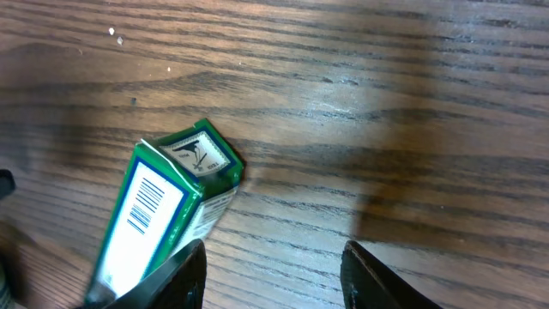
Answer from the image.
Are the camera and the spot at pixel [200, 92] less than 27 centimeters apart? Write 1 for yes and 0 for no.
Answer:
1
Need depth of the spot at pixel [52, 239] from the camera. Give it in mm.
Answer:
The depth is 177 millimeters.
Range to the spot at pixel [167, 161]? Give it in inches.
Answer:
The depth is 3.4 inches.
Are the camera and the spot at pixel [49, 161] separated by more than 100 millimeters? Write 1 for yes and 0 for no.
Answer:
1
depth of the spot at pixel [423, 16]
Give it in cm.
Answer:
7.8 centimeters, roughly.
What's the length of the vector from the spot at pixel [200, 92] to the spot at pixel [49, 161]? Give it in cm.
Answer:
Looks like 11.2 centimeters.
